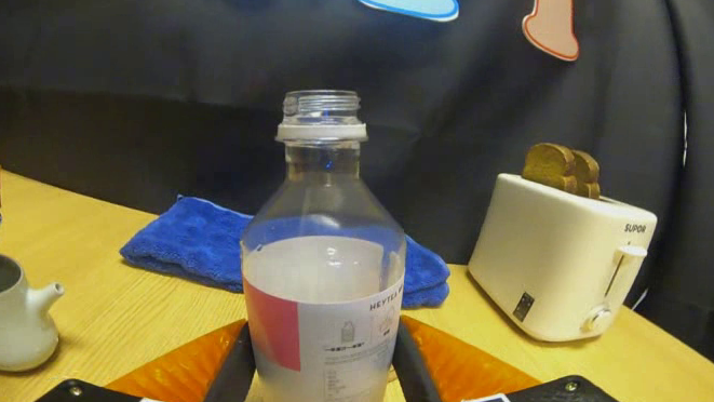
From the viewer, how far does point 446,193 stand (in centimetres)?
47.6

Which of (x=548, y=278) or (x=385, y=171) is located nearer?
(x=548, y=278)

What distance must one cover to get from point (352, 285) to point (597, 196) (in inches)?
13.69

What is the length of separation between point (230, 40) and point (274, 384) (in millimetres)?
427

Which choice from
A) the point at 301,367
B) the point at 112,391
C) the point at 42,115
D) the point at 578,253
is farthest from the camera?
the point at 42,115

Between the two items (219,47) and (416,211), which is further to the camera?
(416,211)

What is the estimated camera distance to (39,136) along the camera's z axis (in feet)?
1.196

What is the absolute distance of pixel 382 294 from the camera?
0.100 m

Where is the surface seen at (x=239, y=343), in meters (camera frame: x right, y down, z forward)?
(-0.042, 0.062, 0.114)

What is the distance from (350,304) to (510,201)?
1.119ft

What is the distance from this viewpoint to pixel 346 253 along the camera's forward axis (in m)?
0.097

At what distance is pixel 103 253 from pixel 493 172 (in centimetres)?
52.1

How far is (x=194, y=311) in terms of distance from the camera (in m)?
0.259

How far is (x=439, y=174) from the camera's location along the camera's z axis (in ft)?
1.528

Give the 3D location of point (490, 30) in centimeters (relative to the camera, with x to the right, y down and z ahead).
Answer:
(20.5, -27.3, 41.7)

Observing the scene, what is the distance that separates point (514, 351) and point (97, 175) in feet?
1.939

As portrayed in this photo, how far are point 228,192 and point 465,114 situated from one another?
346mm

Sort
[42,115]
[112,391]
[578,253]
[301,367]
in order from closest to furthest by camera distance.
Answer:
[112,391]
[301,367]
[578,253]
[42,115]

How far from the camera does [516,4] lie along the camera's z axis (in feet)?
1.348

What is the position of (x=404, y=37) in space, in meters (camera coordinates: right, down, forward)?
(0.069, -0.242, 0.403)

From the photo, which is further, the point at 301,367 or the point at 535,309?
the point at 535,309

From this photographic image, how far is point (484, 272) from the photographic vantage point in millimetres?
407

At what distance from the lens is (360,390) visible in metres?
0.109
